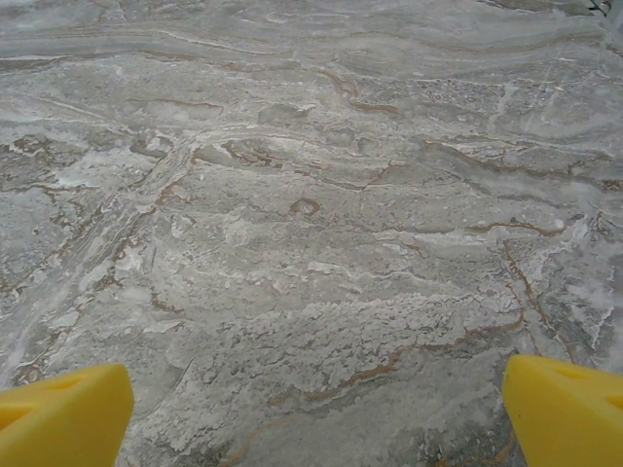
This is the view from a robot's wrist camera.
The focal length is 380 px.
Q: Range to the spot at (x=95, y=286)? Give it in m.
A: 0.170
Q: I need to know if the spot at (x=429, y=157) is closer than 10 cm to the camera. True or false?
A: false
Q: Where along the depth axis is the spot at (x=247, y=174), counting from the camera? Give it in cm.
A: 20.9
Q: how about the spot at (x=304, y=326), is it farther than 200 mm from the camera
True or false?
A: false
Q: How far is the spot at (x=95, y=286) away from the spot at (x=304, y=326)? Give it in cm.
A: 9.6
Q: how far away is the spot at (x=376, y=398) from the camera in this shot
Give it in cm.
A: 13.9
